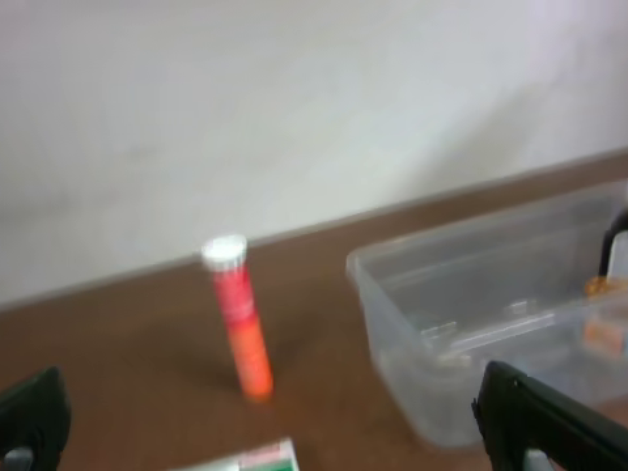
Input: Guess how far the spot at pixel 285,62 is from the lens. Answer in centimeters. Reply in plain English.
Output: The spot at pixel 285,62 is at a depth of 57.8 centimeters.
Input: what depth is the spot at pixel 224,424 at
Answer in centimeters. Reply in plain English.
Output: The distance from the camera to the spot at pixel 224,424 is 33.5 centimeters.
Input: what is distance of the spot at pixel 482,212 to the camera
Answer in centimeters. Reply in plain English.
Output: Along the camera's viewing axis, the spot at pixel 482,212 is 62.3 centimeters out.
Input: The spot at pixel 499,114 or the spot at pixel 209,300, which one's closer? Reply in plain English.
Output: Of the spot at pixel 209,300 and the spot at pixel 499,114, the shallower in depth is the spot at pixel 209,300.
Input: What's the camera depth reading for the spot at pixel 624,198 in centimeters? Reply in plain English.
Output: The distance between the lens and the spot at pixel 624,198 is 40.6 centimeters.
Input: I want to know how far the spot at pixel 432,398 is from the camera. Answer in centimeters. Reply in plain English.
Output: The spot at pixel 432,398 appears at a camera distance of 27.0 centimeters.
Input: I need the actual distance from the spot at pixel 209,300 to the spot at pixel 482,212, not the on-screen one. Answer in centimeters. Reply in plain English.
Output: Between the spot at pixel 209,300 and the spot at pixel 482,212, the distance is 39.7 centimeters.
